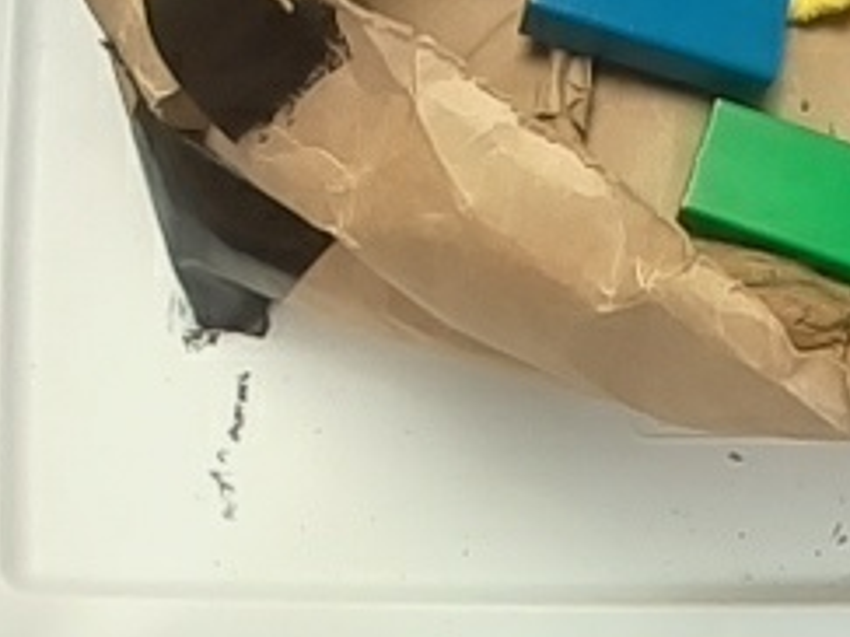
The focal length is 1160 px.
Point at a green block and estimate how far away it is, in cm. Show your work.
Position in the image: (795, 190)
Edge pixels: (801, 257), (839, 141)
Span in the image = sqrt((839 - 801)^2 + (257 - 141)^2) = 122 px
True span ≈ 3.0 cm
Distance from the camera = focal length * true span / span in the image = 1160 * 3.0 / 122 = 28.5 cm
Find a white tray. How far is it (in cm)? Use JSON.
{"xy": [316, 519], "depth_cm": 28.4}
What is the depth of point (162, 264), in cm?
29.1
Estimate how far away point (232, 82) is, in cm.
17.0
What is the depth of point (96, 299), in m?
0.290
